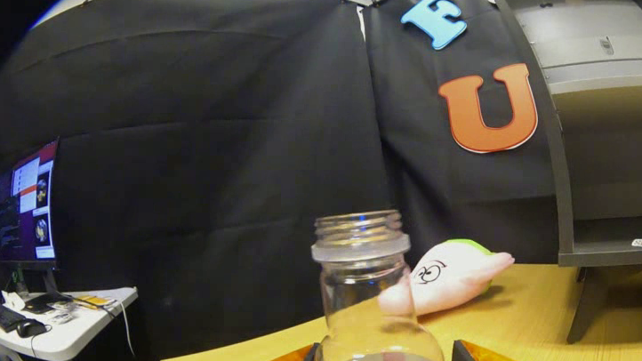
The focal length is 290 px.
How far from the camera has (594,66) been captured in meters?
0.319

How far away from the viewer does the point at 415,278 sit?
0.400 metres

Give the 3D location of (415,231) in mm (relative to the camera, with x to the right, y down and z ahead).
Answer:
(308, 189, 877)

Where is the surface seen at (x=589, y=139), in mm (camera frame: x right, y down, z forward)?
(427, -103, 311)

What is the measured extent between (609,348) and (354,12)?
1.425 metres

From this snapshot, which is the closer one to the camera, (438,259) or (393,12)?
(438,259)

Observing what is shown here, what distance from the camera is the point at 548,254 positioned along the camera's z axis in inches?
19.78

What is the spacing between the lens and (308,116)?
35.31 inches

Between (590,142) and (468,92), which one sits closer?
(590,142)

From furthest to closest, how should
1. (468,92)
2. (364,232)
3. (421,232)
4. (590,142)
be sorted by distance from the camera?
1. (421,232)
2. (468,92)
3. (590,142)
4. (364,232)

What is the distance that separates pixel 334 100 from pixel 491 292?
2.629 ft

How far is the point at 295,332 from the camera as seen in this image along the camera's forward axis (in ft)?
1.263

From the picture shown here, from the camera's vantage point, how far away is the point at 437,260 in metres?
0.409

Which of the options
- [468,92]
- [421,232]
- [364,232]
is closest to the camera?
[364,232]

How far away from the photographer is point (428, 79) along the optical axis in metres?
0.852

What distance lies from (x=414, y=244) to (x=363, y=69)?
2.468 ft

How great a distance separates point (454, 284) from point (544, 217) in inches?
14.89

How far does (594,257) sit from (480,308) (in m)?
0.258

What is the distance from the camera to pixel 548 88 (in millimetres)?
212

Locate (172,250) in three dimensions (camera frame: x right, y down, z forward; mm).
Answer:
(-424, 194, 697)

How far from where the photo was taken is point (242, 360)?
0.303m

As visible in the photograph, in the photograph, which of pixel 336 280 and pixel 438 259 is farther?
pixel 438 259

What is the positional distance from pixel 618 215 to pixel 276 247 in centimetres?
82.7
